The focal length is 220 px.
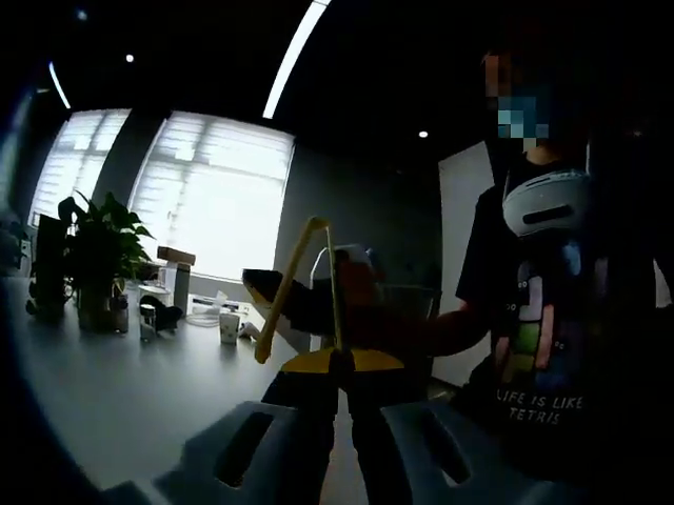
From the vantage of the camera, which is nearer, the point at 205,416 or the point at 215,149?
the point at 205,416

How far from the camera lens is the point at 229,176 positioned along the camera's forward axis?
2.014 metres

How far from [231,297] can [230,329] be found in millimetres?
1559

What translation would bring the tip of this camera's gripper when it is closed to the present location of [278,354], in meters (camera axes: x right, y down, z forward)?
(-0.185, 0.251, 0.448)

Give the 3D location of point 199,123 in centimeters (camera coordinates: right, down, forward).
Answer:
(-164.5, -144.6, 182.8)

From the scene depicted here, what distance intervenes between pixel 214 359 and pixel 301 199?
6.896 feet

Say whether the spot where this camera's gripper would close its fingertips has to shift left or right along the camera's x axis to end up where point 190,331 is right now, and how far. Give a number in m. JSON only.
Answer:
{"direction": "left", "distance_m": 0.496}

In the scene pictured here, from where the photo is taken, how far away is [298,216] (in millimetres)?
2317

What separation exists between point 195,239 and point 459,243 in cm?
282.2

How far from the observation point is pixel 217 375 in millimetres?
342

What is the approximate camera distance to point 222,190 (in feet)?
6.483

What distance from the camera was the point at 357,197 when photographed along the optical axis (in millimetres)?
2601

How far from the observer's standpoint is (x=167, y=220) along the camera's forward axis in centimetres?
166.6

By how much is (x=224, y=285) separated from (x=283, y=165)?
1.454m

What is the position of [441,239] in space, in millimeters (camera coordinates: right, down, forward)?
(1269, -137, 2662)

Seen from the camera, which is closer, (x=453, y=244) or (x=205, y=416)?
(x=205, y=416)

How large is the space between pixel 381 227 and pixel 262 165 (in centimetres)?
158.4

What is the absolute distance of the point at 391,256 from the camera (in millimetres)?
2690

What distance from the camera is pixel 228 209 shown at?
199.6 centimetres

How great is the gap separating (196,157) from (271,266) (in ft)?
4.811

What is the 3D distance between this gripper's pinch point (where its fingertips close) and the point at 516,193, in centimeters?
31.3

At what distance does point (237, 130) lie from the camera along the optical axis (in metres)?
2.064

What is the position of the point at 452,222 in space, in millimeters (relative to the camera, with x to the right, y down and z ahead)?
(1324, -334, 2453)

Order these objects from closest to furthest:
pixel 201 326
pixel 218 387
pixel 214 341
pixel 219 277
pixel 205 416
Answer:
pixel 205 416, pixel 218 387, pixel 214 341, pixel 201 326, pixel 219 277

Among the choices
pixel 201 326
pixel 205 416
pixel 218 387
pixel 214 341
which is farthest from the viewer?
pixel 201 326

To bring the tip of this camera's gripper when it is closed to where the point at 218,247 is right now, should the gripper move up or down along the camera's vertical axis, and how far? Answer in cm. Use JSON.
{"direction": "up", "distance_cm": 7.2}

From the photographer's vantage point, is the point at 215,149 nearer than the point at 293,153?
Yes
